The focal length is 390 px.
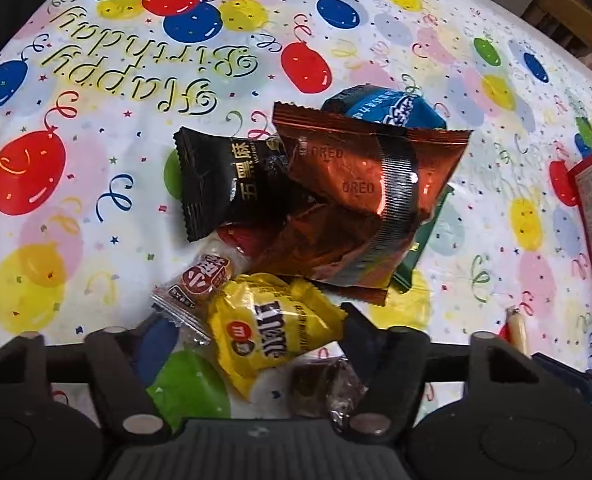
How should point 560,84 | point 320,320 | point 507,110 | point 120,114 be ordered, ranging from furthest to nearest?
1. point 560,84
2. point 507,110
3. point 120,114
4. point 320,320

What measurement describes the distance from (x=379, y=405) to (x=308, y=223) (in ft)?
0.315

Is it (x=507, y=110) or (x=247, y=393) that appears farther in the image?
(x=507, y=110)

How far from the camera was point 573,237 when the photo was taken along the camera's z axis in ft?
0.933

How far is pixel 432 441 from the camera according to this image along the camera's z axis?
57 millimetres

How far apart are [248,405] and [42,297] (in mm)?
112

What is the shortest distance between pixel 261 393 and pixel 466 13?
1.485 ft

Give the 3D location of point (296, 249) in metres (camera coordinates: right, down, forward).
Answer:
(0.000, 0.004, 0.163)

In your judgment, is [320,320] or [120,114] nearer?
[320,320]

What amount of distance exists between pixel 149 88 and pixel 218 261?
0.397 feet

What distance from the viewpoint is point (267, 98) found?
23.4 centimetres

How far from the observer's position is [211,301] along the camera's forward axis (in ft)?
0.489

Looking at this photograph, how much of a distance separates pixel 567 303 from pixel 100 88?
37.5cm

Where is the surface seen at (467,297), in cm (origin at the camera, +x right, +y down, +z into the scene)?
(10.8, 3.7, 22.7)

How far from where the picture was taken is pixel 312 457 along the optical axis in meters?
0.055

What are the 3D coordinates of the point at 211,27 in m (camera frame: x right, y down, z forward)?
(-0.059, -0.155, 0.246)

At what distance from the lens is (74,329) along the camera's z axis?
0.513 ft

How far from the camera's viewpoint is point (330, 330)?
141 mm

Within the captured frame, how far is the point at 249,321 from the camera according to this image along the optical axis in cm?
14.3

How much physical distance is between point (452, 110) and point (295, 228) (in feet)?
0.678

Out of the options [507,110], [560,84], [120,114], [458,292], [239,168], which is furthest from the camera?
[560,84]

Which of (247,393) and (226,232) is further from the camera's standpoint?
(226,232)

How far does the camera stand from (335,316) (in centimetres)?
14.2
